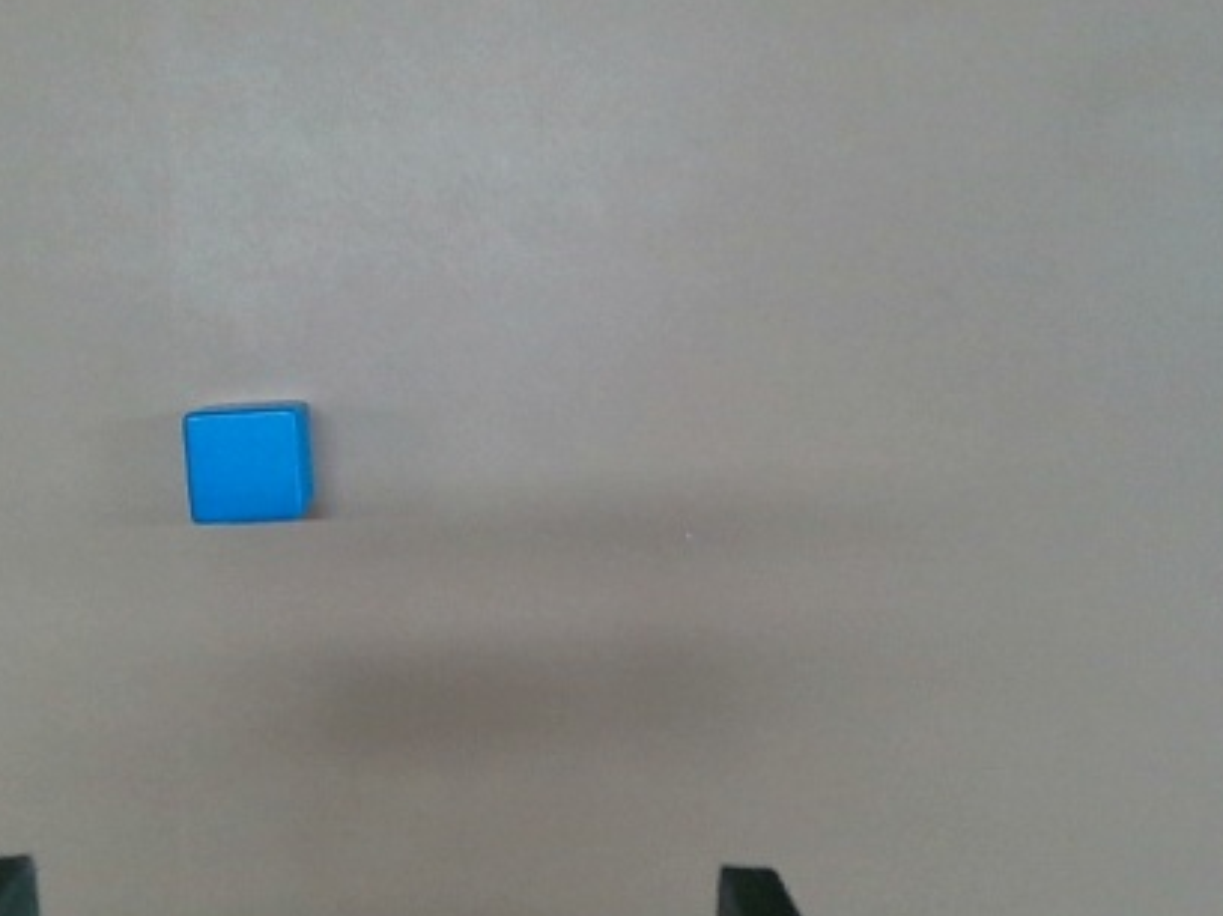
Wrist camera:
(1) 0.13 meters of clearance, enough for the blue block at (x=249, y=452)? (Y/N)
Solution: Y
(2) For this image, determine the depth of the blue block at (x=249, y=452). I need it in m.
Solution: 0.508
